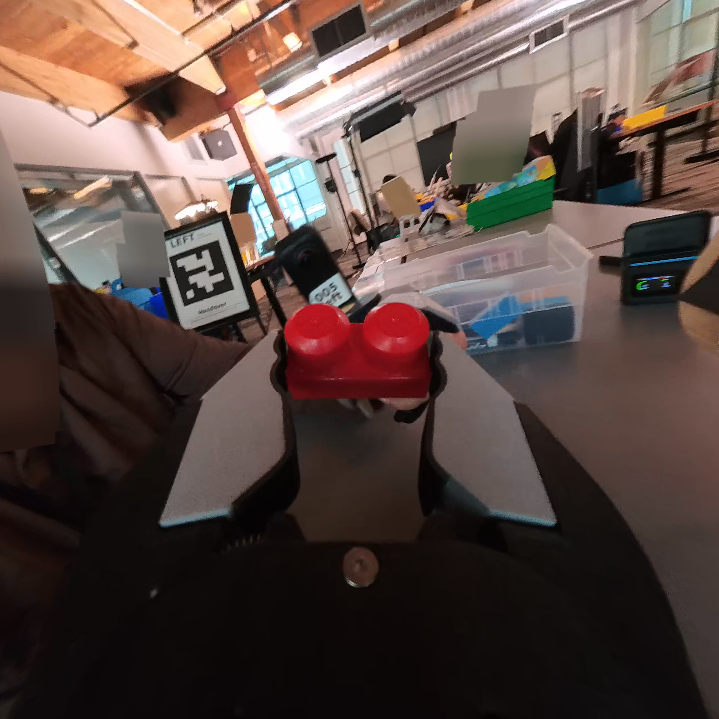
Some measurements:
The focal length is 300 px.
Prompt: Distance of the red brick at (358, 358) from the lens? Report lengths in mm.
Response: 127 mm

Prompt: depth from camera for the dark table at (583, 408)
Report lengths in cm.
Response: 27.2 cm

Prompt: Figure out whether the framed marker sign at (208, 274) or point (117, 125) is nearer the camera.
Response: the framed marker sign at (208, 274)

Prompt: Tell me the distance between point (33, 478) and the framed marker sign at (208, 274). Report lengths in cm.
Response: 65.0 cm

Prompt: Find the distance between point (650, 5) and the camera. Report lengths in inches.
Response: 184.6 in

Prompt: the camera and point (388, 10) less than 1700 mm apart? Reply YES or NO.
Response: NO

